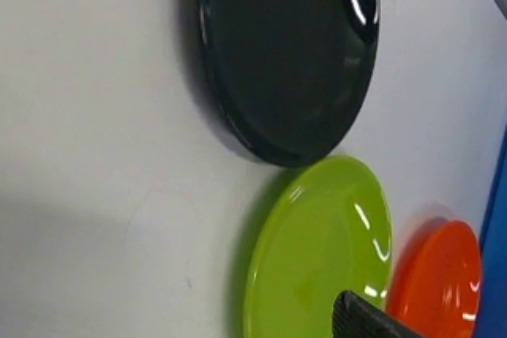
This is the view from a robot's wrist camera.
[request] which way to nudge the arm for the orange plate at pixel (436, 281), left or right
Options: right | left
[reply] right
[request] Suppose you drive the end effector forward by 4.5 inches. Would you still come up short of the orange plate at pixel (436, 281)?
Options: Yes | No
[reply] Yes
